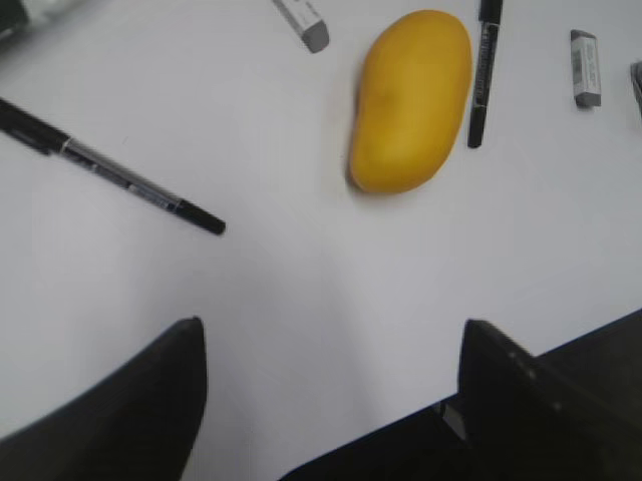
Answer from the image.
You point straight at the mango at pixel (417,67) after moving 4.9 centimetres right and 5.5 centimetres up.
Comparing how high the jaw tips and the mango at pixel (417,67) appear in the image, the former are lower.
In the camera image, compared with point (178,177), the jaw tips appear lower.
